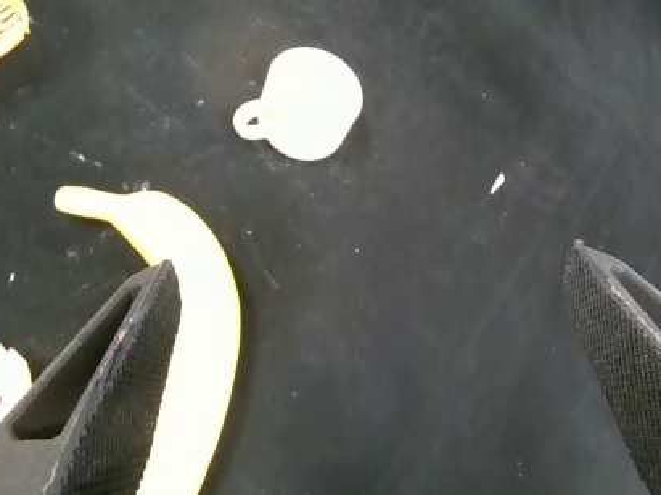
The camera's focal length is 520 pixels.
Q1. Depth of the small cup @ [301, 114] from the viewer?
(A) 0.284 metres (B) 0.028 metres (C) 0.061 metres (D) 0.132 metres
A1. (A) 0.284 metres

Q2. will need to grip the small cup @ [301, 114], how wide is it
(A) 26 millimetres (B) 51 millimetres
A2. (B) 51 millimetres

